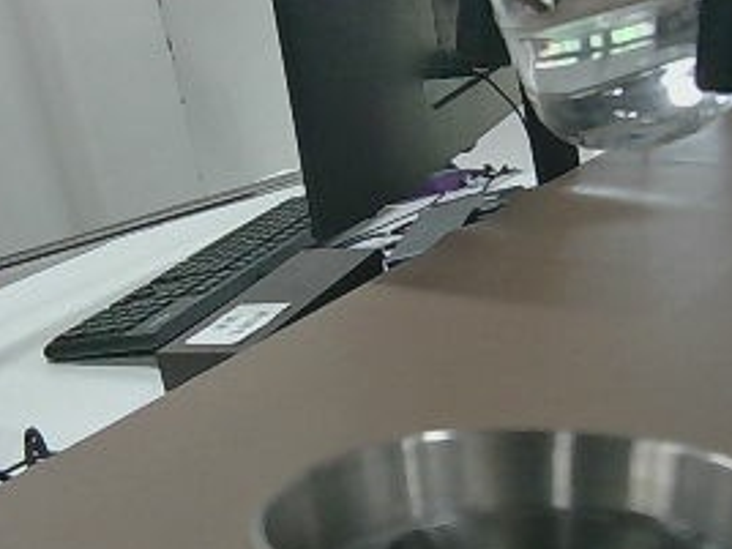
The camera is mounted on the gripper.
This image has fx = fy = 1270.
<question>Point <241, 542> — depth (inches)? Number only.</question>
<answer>22.9</answer>
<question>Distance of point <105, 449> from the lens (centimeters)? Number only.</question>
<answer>71.2</answer>
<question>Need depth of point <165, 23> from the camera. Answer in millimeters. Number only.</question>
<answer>2320</answer>
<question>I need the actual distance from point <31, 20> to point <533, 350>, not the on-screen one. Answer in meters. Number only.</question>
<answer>2.013</answer>
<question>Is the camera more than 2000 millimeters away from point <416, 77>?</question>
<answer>No</answer>
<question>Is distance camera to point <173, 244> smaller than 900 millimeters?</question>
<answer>No</answer>
